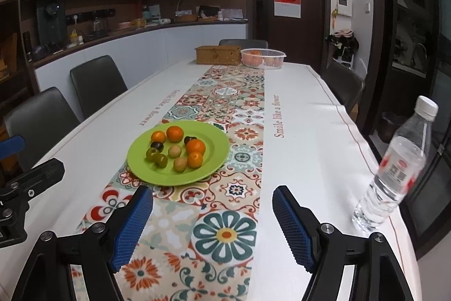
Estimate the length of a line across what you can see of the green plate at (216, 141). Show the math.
Physical span ≈ 21.5 cm
Opposite edges: (127, 161), (229, 145)
Span in pixels = √((229 − 127)² + (161 − 145)²) = 103 px
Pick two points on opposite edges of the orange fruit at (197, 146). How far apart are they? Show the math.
Physical span ≈ 3.9 cm
Opposite edges: (185, 146), (205, 146)
Span in pixels = 205 − 185 = 20 px
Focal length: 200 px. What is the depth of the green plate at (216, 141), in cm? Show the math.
Distance from the camera = focal length × physical span ÷ span in pixels = 200 × 21.5 ÷ 103 = 41.7 cm
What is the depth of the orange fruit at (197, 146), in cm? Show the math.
Distance from the camera = focal length × physical span ÷ span in pixels = 200 × 3.9 ÷ 20 = 39.0 cm
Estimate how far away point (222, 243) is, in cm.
24.7
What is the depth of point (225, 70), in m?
0.986
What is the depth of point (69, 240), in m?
0.061
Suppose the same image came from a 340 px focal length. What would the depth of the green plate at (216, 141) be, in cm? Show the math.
Distance from the camera = focal length × physical span ÷ span in pixels = 340 × 21.5 ÷ 103 = 71.0 cm
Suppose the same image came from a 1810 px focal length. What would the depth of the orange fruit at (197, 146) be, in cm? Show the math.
Distance from the camera = focal length × physical span ÷ span in pixels = 1810 × 3.9 ÷ 20 = 352.9 cm
